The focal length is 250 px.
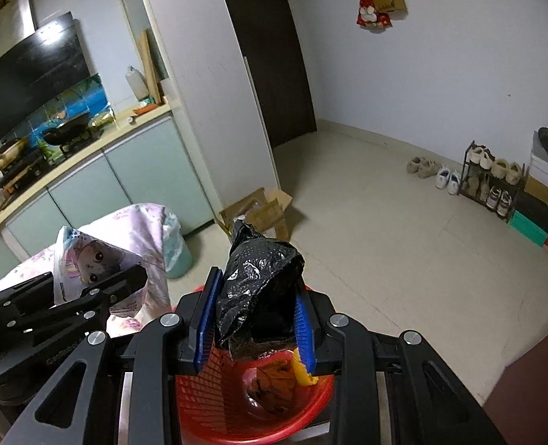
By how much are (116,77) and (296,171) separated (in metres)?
1.436

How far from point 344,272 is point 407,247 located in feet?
1.110

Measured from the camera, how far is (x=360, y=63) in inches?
59.05

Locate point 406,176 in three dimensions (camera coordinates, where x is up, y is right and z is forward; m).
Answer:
(0.295, 0.883, 1.446)

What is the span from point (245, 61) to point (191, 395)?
107.2 centimetres

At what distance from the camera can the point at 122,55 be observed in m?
1.093

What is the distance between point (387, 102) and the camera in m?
1.548

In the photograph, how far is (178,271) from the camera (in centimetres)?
117.0

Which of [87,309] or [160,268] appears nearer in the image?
[87,309]

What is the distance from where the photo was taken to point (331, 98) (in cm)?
197.0

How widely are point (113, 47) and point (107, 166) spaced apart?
89.1 centimetres

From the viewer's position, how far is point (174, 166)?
1170 mm

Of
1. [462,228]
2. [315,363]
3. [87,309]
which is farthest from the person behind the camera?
[462,228]

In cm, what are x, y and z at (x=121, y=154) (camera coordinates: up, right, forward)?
(32.3, -71.6, 97.5)

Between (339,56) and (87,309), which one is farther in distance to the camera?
(339,56)

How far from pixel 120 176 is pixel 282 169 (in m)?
1.159

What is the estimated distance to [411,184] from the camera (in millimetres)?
1373

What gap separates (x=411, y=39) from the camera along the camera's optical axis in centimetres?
105.2

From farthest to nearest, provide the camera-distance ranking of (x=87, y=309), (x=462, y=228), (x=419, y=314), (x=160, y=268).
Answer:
(x=462, y=228) > (x=419, y=314) > (x=160, y=268) > (x=87, y=309)

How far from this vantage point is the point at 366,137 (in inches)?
75.47

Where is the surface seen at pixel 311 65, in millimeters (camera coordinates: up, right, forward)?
(1404, 365, 1875)

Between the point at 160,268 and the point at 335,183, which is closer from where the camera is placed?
the point at 160,268

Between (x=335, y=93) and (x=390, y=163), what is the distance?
2.678ft
